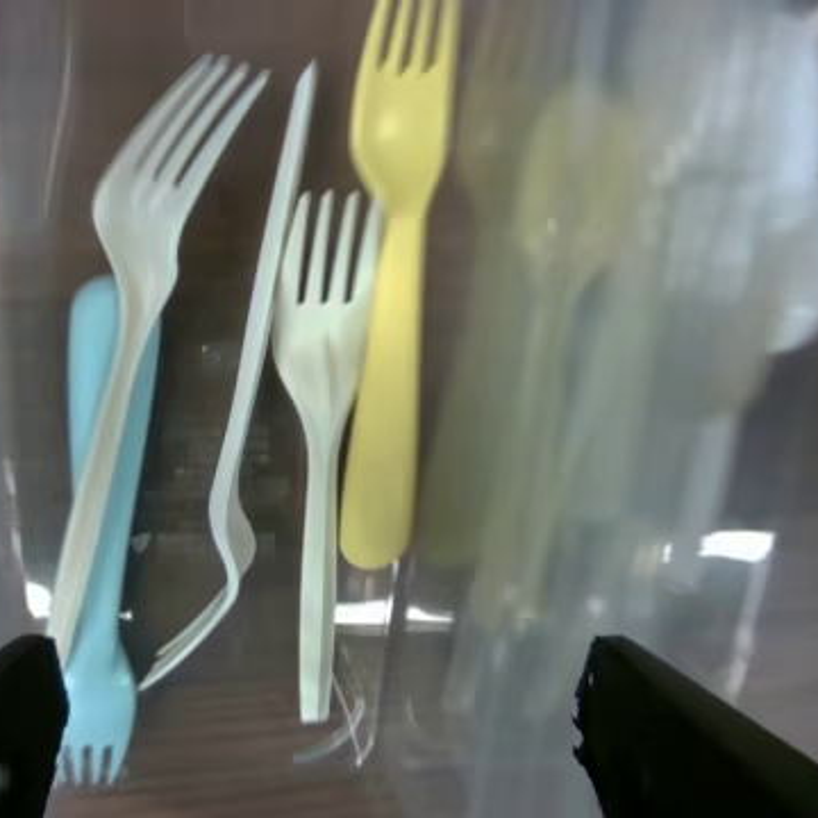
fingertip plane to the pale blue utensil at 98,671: 9.4 cm.
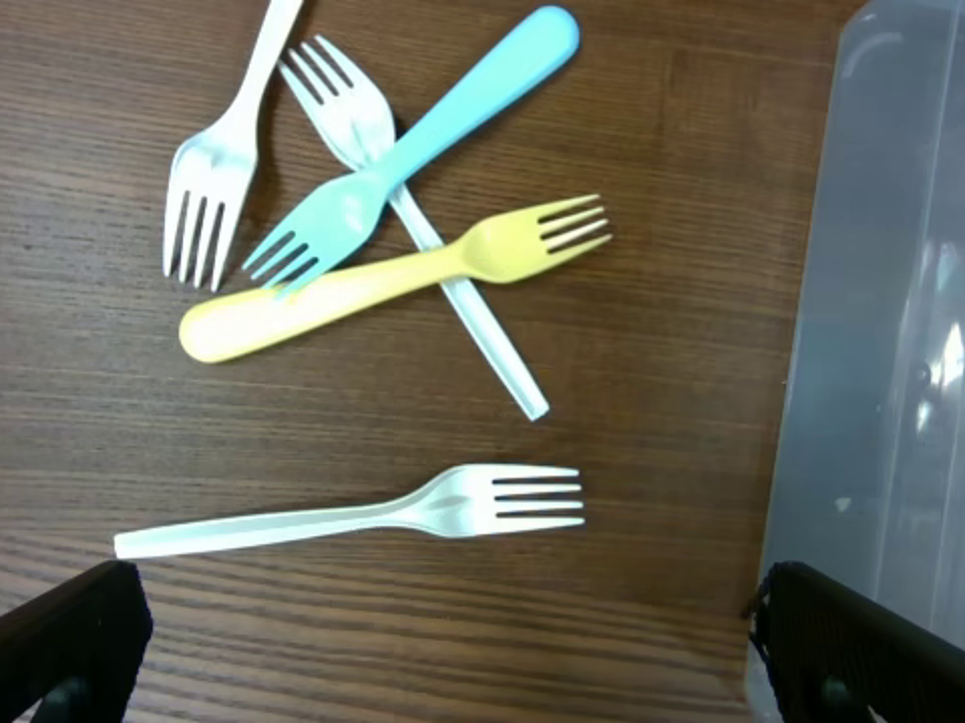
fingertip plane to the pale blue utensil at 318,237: 15.6 cm.
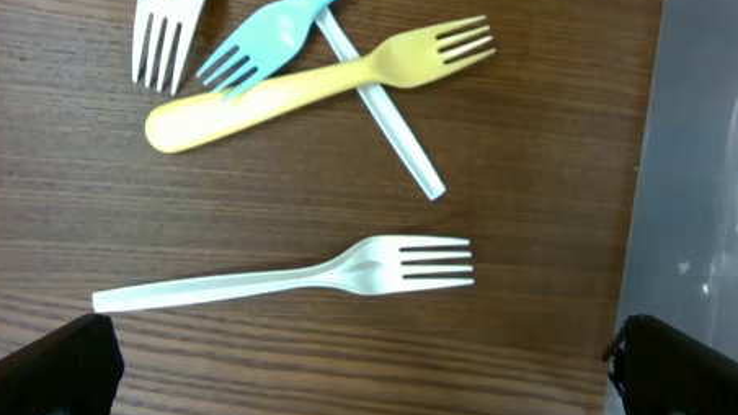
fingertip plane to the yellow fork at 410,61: 16.4 cm.
